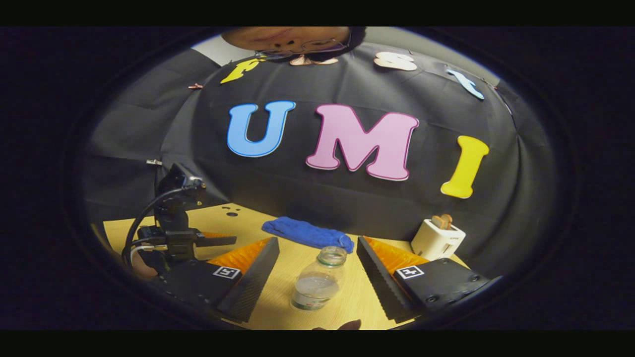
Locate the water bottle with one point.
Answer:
(319, 279)

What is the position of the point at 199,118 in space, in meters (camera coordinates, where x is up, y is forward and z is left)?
(0.417, 0.641, 0.682)

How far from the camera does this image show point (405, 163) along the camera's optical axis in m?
0.573

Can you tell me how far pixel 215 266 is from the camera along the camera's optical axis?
0.251 feet

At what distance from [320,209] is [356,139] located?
37.2cm

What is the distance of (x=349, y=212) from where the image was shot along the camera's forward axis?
67.2cm

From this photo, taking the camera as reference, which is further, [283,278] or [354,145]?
[354,145]

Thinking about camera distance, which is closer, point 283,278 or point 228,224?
point 283,278

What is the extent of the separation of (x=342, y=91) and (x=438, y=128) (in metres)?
0.454

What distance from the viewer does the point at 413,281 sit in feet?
0.205

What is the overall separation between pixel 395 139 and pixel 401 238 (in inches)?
20.76

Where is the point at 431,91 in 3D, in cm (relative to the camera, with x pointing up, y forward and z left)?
(46.0, 45.7, -50.6)

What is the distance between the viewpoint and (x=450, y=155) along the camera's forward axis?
1.676ft

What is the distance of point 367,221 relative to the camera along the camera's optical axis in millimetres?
666

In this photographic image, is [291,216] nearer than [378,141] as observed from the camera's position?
No

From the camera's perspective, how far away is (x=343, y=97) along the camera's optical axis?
1.843ft

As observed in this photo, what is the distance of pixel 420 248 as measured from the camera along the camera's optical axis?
527mm

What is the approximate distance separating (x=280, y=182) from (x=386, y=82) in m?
0.698
